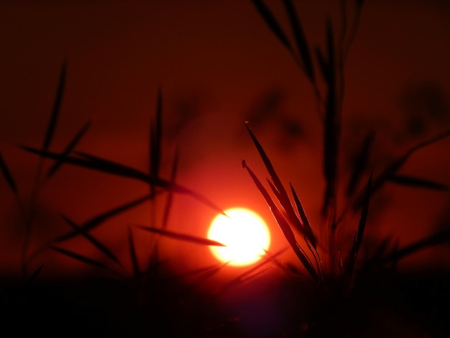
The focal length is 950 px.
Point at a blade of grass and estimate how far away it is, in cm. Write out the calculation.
Position in the image: (122, 172)
Edges: (19, 147), (224, 213)
Span in the image = sqrt((224 - 19)^2 + (213 - 147)^2) = 215 px
Physical span: about 9.0 cm
Distance from the camera = focal length * physical span / span in the image = 950 * 9.0 / 215 = 39.8 cm
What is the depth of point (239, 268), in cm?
42.4
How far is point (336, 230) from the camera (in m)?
0.417
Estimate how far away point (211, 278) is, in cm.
42.4
